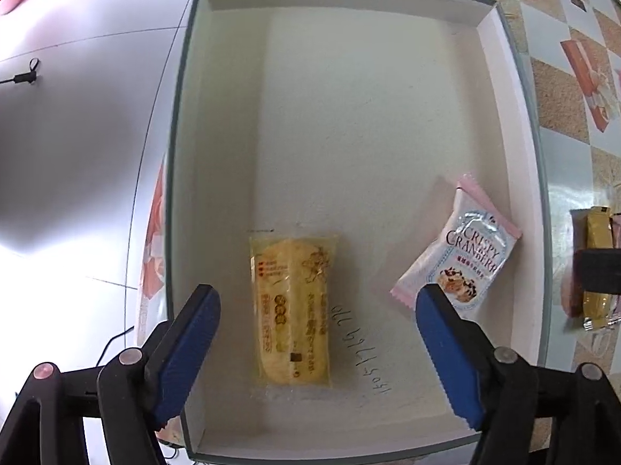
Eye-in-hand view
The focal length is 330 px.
Input: Find a yellow biscuit pack. Give the pixel, then the depth in cm.
Output: (292, 311), 15.5cm
Input: Point to a shallow white box, then give the depth in cm.
Output: (370, 107), 18.8cm
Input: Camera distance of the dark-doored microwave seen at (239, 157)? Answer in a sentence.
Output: I'd need a view that shows the dark-doored microwave, and this one doesn't.
